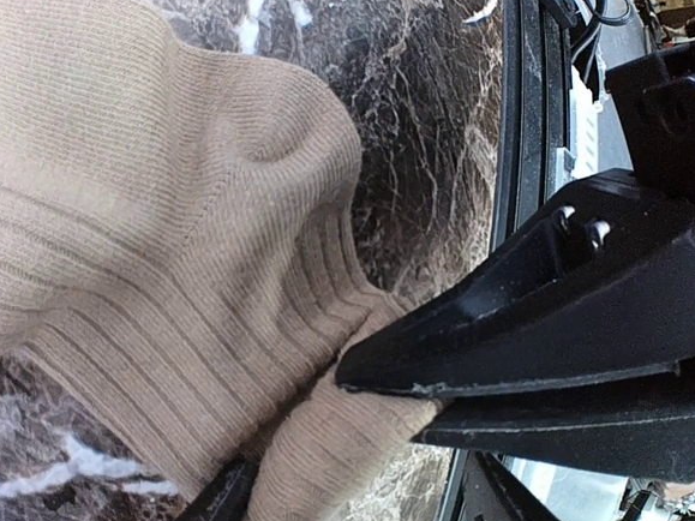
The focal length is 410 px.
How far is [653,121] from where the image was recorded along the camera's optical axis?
6.2 cm

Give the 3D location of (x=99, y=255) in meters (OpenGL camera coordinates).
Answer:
(-0.044, 0.001, -0.065)

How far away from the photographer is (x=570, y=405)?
0.06 m

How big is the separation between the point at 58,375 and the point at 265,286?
0.162 ft

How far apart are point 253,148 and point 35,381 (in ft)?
0.22

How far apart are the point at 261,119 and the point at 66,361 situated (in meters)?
0.07

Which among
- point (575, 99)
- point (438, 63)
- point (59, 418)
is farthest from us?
point (575, 99)

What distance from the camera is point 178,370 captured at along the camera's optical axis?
7.9 cm

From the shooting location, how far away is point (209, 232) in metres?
0.08

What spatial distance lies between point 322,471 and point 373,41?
11.6cm

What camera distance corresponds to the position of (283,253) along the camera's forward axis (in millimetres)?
93

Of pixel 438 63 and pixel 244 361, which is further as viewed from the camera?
pixel 438 63

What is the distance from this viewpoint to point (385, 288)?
0.12 metres

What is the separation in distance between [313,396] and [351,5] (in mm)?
108

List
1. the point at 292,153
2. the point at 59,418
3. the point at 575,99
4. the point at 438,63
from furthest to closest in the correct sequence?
the point at 575,99
the point at 438,63
the point at 292,153
the point at 59,418

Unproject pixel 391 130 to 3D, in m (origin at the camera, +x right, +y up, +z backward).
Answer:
(0.013, 0.039, -0.120)

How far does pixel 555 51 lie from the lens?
0.21m

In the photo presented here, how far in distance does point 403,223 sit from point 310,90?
2.01 inches

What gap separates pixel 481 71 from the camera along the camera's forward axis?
0.15 meters

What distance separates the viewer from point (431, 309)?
9.3cm

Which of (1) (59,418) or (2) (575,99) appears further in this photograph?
(2) (575,99)

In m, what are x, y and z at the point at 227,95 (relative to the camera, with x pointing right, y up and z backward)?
(-0.027, 0.037, -0.084)

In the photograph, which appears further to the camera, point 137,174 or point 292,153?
point 292,153
